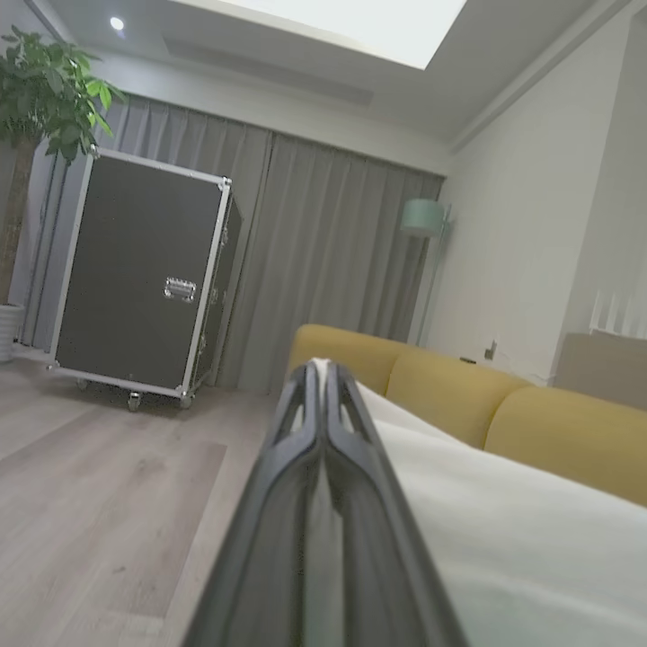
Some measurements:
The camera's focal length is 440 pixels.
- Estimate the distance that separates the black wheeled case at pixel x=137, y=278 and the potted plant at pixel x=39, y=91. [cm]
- Roughly 120.5 centimeters.
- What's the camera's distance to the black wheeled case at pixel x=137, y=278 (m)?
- Approximately 2.244 meters.
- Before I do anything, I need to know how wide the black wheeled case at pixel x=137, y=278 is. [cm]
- It measures about 73.2 centimeters.
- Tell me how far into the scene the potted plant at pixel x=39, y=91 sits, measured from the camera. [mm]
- Looks like 2337 millimeters.
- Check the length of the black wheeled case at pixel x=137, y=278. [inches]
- I make the black wheeled case at pixel x=137, y=278 about 46.0 inches.
